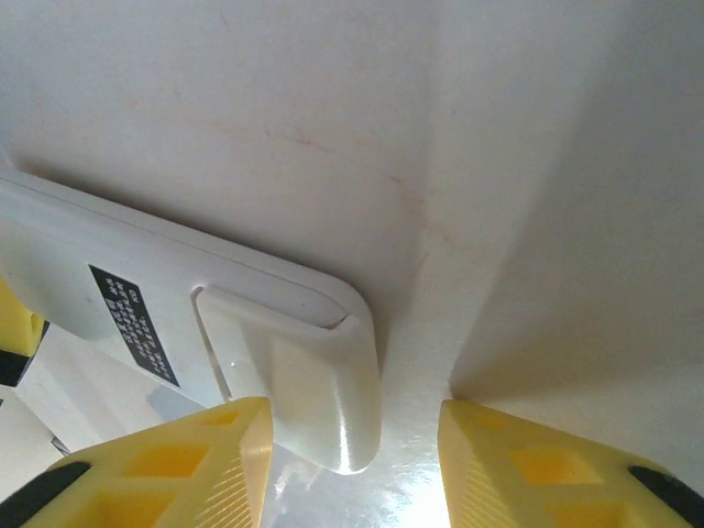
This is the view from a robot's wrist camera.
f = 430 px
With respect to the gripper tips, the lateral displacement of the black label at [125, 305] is 0.058 m left.
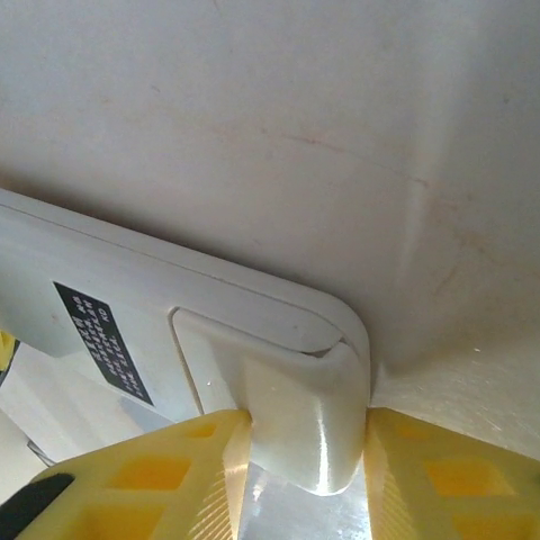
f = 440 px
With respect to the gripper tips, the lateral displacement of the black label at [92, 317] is 0.047 m left.
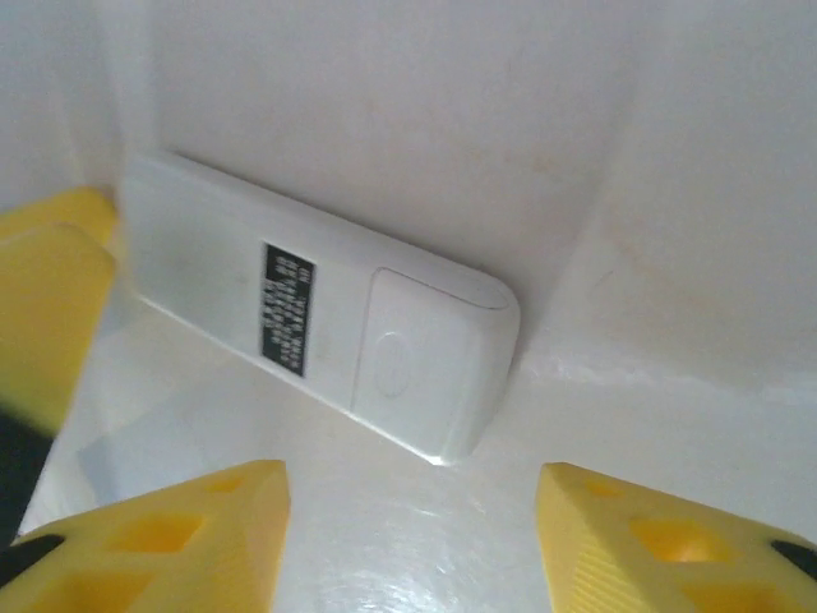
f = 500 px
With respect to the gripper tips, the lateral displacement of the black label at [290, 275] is 0.034 m left.
